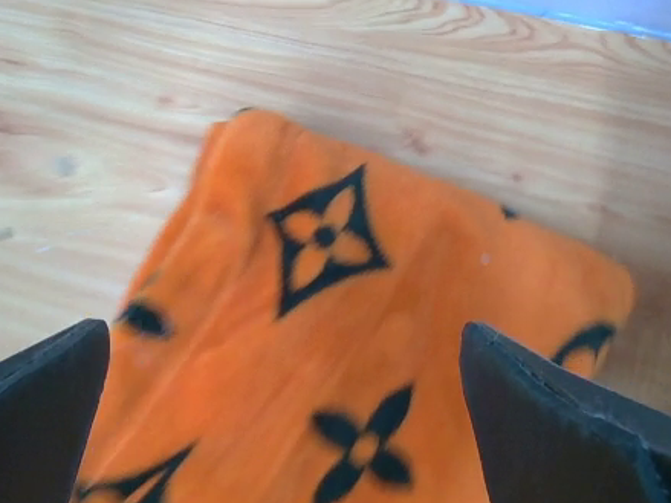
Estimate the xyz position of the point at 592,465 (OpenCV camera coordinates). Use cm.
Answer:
(3.6, 3.0, 8.3)

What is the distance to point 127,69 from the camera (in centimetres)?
35.6

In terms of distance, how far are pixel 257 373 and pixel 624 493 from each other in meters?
0.20

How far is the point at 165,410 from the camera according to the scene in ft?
0.82

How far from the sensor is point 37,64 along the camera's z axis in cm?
36.2

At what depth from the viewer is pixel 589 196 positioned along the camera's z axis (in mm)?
317

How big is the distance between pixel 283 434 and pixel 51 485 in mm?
138

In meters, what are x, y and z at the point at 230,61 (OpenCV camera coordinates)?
(-0.063, -0.112, 0.351)

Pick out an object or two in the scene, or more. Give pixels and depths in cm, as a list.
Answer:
- pillowcase [343, 401]: 24.7 cm

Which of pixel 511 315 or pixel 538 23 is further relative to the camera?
pixel 538 23

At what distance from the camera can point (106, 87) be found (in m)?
0.35

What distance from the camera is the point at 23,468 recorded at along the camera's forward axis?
103mm

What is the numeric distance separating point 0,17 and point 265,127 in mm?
231

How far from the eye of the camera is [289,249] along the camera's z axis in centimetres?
25.9

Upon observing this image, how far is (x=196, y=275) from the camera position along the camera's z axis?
0.852 ft

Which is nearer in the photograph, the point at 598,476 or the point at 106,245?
the point at 598,476

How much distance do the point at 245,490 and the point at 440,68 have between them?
0.24 m

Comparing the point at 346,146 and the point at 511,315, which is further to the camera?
the point at 346,146
